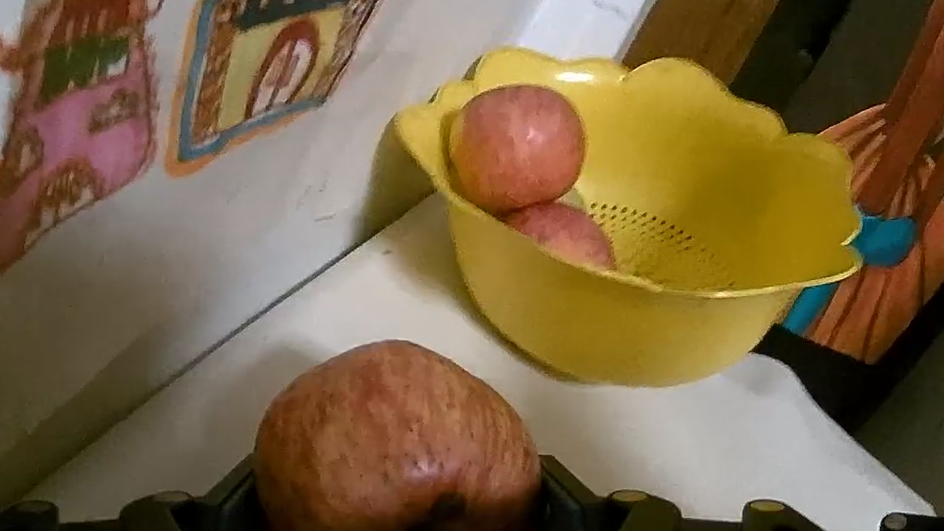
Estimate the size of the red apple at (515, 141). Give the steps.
True size ≈ 5.3 cm
Edges: (502, 87), (532, 204)
Size in the image = √((532 − 502)² + (204 − 87)²) = 121 px
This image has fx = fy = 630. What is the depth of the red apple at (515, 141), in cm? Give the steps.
Distance = focal length × true size ÷ size in the image = 630 × 5.3 ÷ 121 = 27.6 cm
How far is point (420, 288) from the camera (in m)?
0.29
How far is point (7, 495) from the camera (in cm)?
12.9
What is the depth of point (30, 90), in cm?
8.0
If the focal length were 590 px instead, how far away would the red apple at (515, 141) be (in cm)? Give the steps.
Distance = focal length × true size ÷ size in the image = 590 × 5.3 ÷ 121 = 25.8 cm
